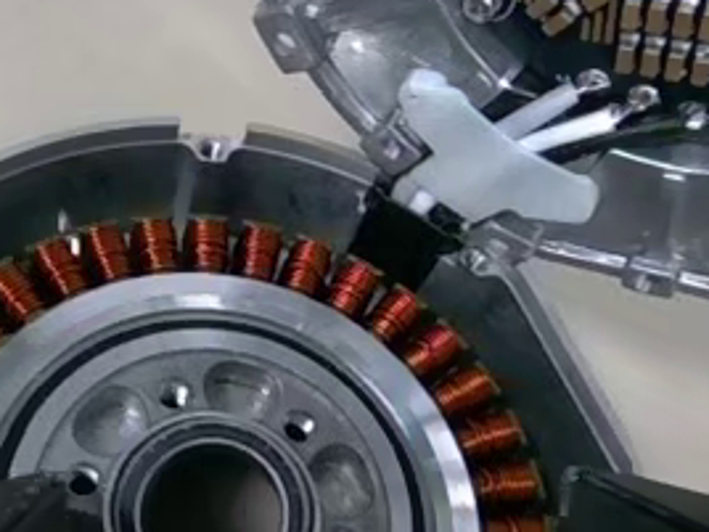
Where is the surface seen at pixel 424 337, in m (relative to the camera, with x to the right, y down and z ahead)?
(0.008, 0.009, 0.129)

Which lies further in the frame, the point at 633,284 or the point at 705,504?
the point at 633,284

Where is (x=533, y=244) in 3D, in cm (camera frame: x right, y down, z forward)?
(2.0, -0.2, 12.6)

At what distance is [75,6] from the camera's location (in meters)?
0.169

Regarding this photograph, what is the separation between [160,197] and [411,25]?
0.037 m

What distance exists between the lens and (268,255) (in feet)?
0.424

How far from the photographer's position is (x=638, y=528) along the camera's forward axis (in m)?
0.092

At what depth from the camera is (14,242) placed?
0.400 feet

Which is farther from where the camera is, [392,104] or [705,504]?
[392,104]

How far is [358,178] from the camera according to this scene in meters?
0.132

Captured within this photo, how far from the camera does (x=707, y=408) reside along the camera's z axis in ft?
0.531

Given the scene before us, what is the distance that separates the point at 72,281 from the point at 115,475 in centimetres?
2.5

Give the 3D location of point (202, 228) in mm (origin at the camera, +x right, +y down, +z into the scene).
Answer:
(-18, -4, 128)

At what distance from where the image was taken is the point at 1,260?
0.394 ft

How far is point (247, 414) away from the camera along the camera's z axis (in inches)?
4.59

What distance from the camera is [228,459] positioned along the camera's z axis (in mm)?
114

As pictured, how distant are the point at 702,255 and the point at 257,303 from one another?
0.159 feet

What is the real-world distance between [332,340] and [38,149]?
40 mm

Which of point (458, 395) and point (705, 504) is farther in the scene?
point (458, 395)
